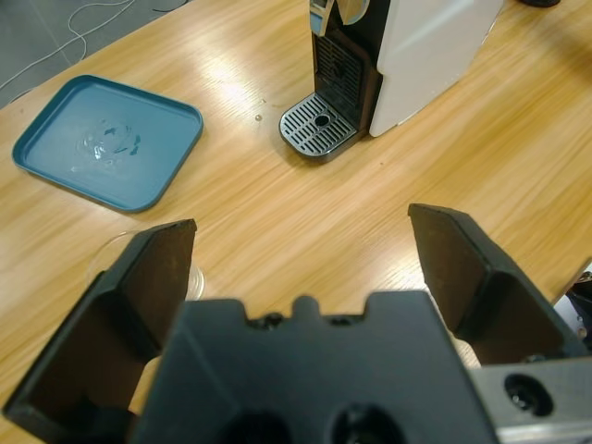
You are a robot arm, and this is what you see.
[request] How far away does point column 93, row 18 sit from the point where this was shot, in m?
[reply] ~1.616m
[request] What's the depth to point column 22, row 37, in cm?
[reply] ~160.9cm
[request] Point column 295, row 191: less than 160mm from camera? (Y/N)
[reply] N
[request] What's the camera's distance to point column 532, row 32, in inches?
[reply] ~16.6in
